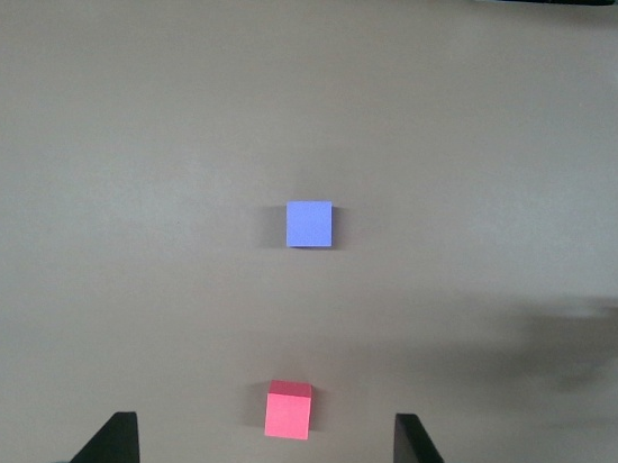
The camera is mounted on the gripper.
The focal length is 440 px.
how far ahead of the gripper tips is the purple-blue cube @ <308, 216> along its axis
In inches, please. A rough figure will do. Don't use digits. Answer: Seventeen inches.
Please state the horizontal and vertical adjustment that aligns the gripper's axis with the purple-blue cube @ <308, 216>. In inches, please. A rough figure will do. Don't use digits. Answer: Right by one inch; up by four inches.
